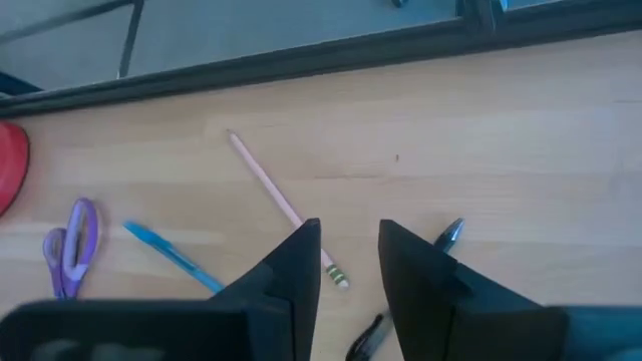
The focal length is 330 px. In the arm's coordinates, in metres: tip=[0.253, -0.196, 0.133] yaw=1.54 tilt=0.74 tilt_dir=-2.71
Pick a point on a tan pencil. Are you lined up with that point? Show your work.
Tan pencil: at (286, 205)
Where the gripper would land, going straight down: (411, 259)
Offset right in the image ≈ -0.103 m
Offset up in the image ≈ 0.049 m
Image right, in the arm's axes = (cos(yaw), sin(yaw)) = (cos(1.54), sin(1.54)) = (0.031, 1.000)
Image up, in the arm's axes = (-sin(yaw), cos(yaw)) = (-1.000, 0.031)
Move = offset right × image right + offset up × image up = -0.103 × (0.031, 1.000) + 0.049 × (-1.000, 0.031) = (-0.052, -0.101) m
Target = tip + move = (0.253, -0.196) + (-0.052, -0.101) = (0.201, -0.297) m
Length of the move = √((-0.052)² + (-0.101)²) = 0.114 m
Lined up (within 0.02 m)? 0.114 ≥ 0.02, so no
